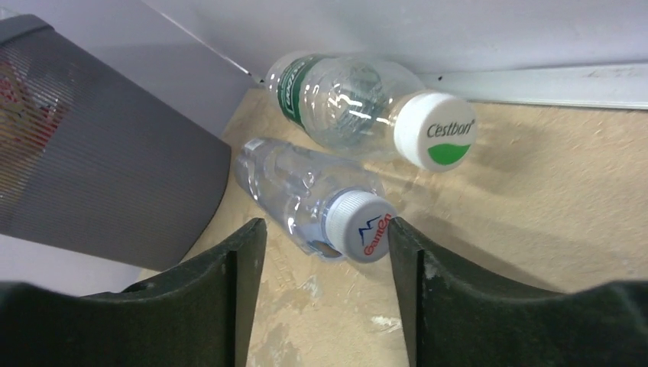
which one closer to camera, the spot at pixel column 143, row 349 or the spot at pixel column 234, row 235? Answer in a sentence.
The spot at pixel column 143, row 349 is the nearer one.
What's the spatial distance between the spot at pixel column 133, row 180 and the spot at pixel column 322, row 290? Report lengths in mm. Answer in a sentence.
The distance is about 319 millimeters.
Which one is closer to the lens, the spot at pixel column 322, row 290 or the spot at pixel column 133, row 180, in this image? Answer in a sentence.
I'd say the spot at pixel column 322, row 290.
Camera distance of the spot at pixel column 577, row 267? Report lengths in mm. Tell me briefly.
Close to 105 millimeters.
Can you measure the spot at pixel column 234, row 235 to the spot at pixel column 251, row 109? Report lengths in mm. Answer in a sentence.
I get 489 millimeters.
